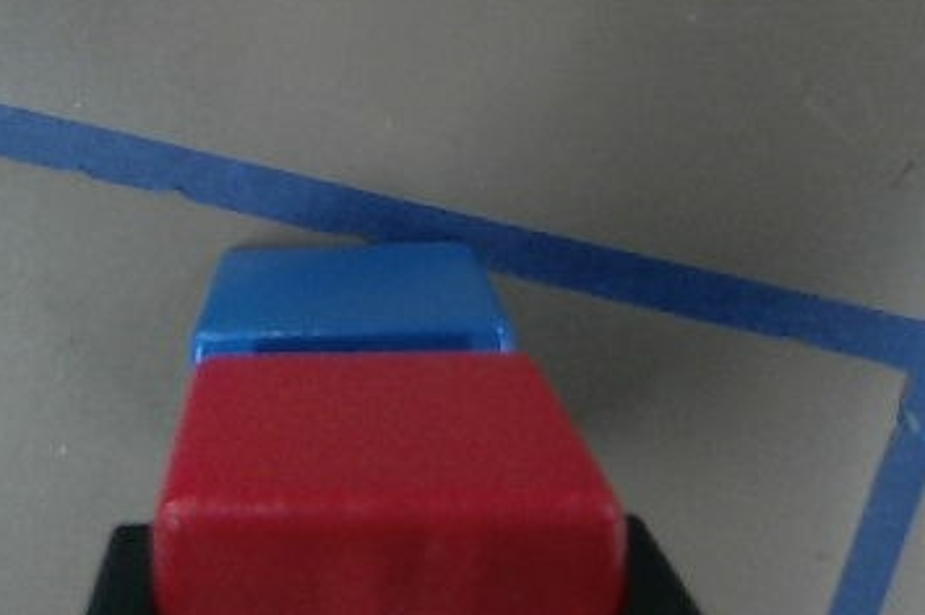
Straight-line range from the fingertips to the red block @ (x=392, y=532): 1.2 inches.
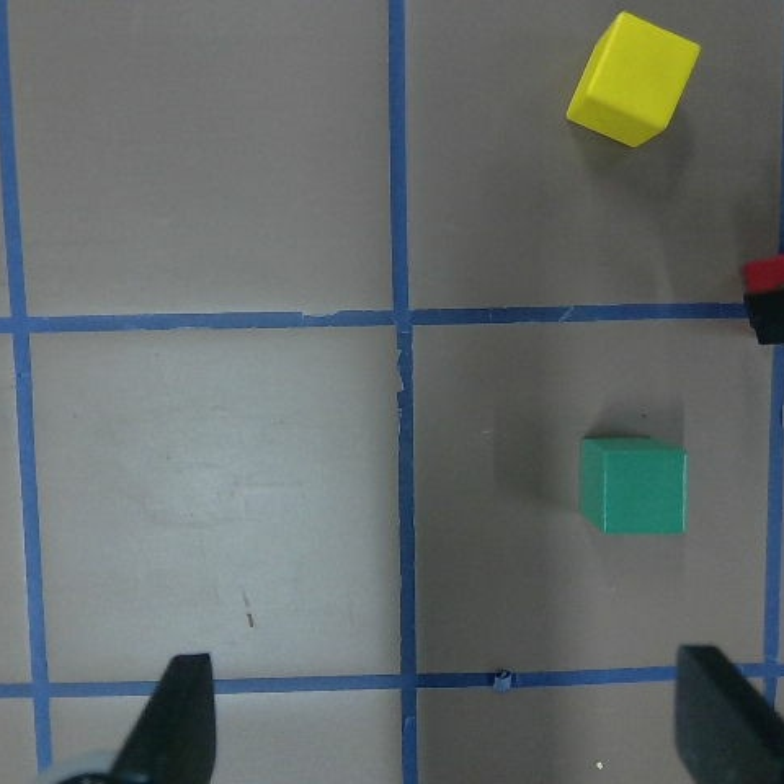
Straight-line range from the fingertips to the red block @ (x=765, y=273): 15.2 inches.
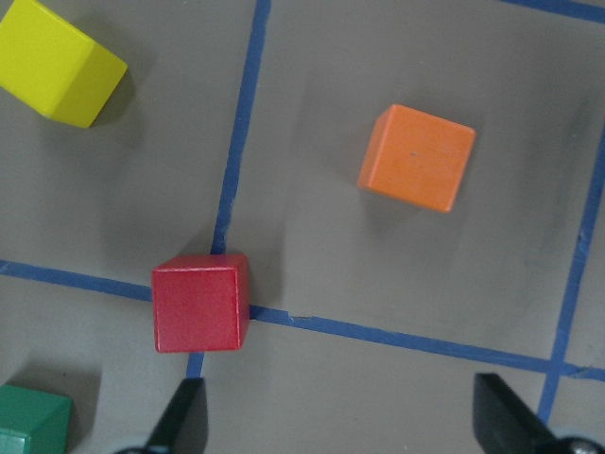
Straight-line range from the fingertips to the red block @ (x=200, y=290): 4.4 inches.
